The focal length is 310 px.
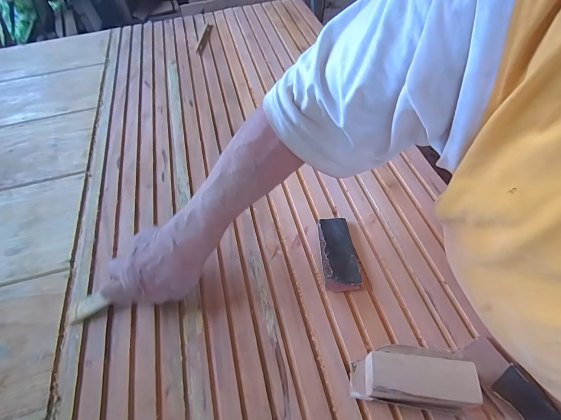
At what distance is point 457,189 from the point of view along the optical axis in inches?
11.30

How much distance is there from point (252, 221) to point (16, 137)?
598 millimetres

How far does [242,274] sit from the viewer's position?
0.45 meters

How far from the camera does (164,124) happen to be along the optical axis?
2.234 ft

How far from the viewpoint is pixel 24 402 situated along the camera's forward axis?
1.228ft

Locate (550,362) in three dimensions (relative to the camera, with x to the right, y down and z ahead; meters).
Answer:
(0.230, 0.130, 0.264)

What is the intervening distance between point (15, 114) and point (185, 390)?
30.81 inches

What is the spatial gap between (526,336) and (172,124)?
2.214 feet

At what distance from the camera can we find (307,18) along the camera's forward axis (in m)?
0.95

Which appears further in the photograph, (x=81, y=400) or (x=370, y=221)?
(x=370, y=221)

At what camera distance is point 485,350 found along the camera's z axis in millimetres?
365

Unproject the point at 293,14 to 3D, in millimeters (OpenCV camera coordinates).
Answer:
(39, -603, 955)

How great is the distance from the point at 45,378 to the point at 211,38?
884 mm

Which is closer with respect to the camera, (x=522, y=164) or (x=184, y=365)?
(x=522, y=164)

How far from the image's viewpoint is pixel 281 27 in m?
0.90

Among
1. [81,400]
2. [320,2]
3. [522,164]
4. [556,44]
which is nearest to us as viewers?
[556,44]

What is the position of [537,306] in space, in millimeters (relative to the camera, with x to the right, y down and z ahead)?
(203, 77, 245)

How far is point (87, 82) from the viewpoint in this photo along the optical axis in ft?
2.64

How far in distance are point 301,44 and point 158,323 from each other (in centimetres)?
77.3

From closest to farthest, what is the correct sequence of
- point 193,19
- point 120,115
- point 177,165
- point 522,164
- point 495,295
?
point 522,164
point 495,295
point 177,165
point 120,115
point 193,19

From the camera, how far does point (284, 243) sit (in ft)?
1.59

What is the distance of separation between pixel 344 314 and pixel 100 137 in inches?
24.19

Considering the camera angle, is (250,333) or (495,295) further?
(250,333)
